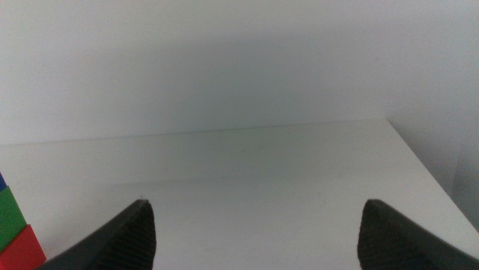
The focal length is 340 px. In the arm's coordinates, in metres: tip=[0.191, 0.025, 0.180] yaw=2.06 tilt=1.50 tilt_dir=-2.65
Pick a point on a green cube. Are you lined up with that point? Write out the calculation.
Green cube: pixel (11, 212)
Where the gripper would land if lowered vertically: below the image
Offset right in the image ≈ -0.246 m
Offset up in the image ≈ 0.181 m
Image right, in the arm's axes = (cos(yaw), sin(yaw)) = (cos(2.06), sin(2.06)) = (-0.470, 0.883)
Image up, in the arm's axes = (-sin(yaw), cos(yaw)) = (-0.883, -0.470)
Move = offset right × image right + offset up × image up = -0.246 × (-0.470, 0.883) + 0.181 × (-0.883, -0.470) = (-0.044, -0.302) m
Goal = tip + move = (0.191, 0.025) + (-0.044, -0.302) = (0.147, -0.277) m
Length of the move = √((-0.044)² + (-0.302)²) = 0.305 m
Lined up (within 0.02 m)? 0.305 ≥ 0.02, so no
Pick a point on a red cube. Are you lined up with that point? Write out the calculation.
Red cube: pixel (19, 250)
Where the gripper would land if lowered vertically: below the image
Offset right in the image ≈ -0.244 m
Offset up in the image ≈ 0.168 m
Image right, in the arm's axes = (cos(yaw), sin(yaw)) = (cos(2.06), sin(2.06)) = (-0.470, 0.883)
Image up, in the arm's axes = (-sin(yaw), cos(yaw)) = (-0.883, -0.470)
Move = offset right × image right + offset up × image up = -0.244 × (-0.470, 0.883) + 0.168 × (-0.883, -0.470) = (-0.034, -0.294) m
Goal = tip + move = (0.191, 0.025) + (-0.034, -0.294) = (0.157, -0.269) m
Length of the move = √((-0.034)² + (-0.294)²) = 0.296 m
Lined up (within 0.02 m)? 0.296 ≥ 0.02, so no
